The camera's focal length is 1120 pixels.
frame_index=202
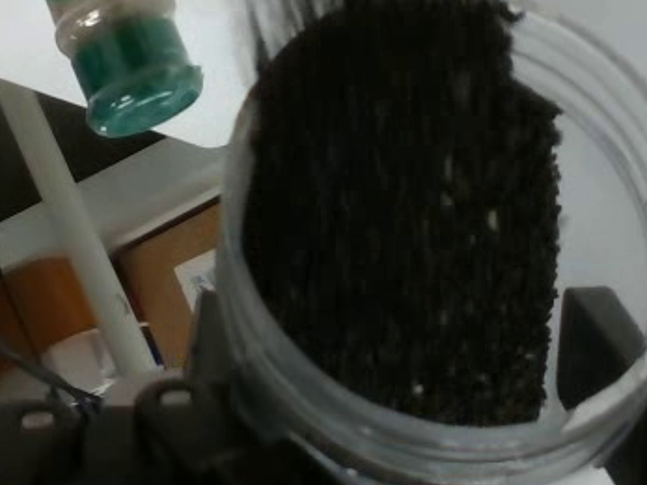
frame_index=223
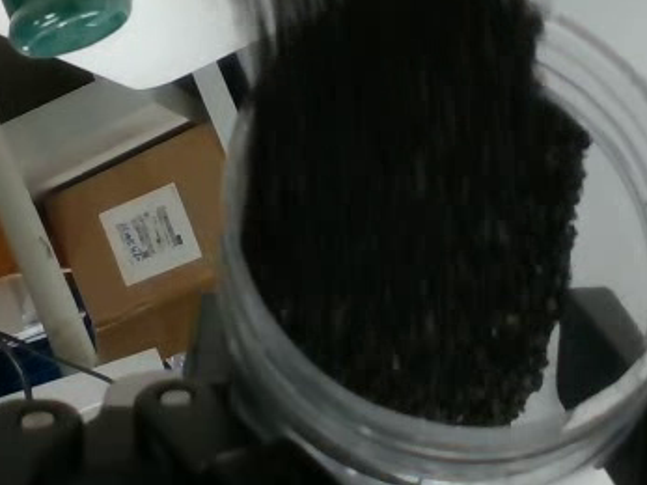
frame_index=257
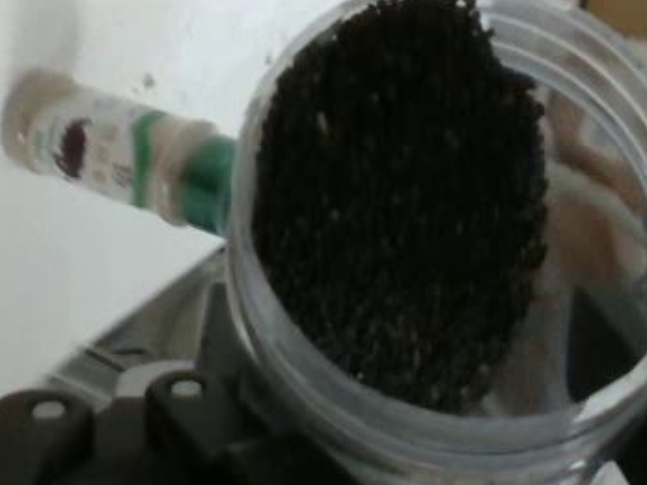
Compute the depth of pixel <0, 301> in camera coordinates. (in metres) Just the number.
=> 0.43
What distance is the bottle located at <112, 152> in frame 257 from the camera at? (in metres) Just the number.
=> 0.38
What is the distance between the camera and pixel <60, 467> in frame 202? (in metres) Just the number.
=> 0.13
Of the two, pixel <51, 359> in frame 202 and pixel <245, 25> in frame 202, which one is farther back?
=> pixel <51, 359> in frame 202
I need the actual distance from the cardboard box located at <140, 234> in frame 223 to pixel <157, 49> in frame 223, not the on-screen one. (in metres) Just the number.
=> 0.62
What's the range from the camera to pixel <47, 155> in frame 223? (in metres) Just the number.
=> 1.21
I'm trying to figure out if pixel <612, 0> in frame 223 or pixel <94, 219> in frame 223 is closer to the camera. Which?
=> pixel <612, 0> in frame 223
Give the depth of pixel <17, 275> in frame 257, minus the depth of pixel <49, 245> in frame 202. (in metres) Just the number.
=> -0.78
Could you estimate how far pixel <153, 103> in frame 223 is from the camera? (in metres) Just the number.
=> 1.20
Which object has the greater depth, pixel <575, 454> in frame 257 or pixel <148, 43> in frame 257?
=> pixel <148, 43> in frame 257
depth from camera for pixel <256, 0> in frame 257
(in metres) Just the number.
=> 0.53
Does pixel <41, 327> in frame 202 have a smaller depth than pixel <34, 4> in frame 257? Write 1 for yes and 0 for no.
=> 0
